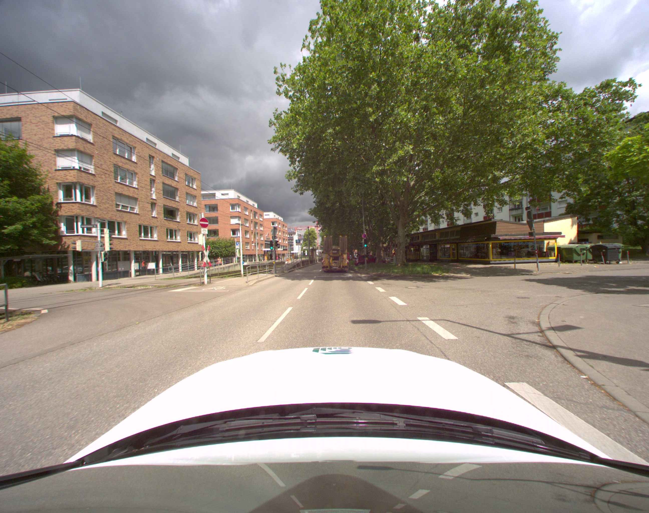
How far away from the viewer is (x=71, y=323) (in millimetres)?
5854

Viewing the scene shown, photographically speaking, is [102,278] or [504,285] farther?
[102,278]

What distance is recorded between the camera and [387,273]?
1925 cm

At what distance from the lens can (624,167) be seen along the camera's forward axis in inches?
353

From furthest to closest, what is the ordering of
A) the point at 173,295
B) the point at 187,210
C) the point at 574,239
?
the point at 187,210, the point at 574,239, the point at 173,295

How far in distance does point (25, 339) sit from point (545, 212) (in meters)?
58.2

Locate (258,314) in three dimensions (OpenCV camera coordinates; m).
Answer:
(-1.94, 1.59, 6.63)

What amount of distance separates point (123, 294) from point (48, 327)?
614 cm

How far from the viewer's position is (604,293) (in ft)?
25.6

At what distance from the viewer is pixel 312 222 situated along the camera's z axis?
2985cm

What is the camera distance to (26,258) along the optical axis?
18234mm

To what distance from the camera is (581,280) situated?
10.9 metres

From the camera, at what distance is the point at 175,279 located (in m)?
19.0

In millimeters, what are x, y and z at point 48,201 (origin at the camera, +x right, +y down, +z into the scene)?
(-21359, -4050, 18523)

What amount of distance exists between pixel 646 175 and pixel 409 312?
1097cm

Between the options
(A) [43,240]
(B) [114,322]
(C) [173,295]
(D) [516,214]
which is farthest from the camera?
(D) [516,214]

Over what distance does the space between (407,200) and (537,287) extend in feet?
42.1

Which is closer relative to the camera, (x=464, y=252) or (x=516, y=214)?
(x=464, y=252)

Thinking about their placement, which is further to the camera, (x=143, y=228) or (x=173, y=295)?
(x=143, y=228)

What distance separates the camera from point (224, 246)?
43.8 metres

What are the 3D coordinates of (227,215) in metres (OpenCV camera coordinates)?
(-22.42, -8.70, 53.57)

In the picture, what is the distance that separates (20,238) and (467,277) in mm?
30411

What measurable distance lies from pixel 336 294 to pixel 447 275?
1039 cm
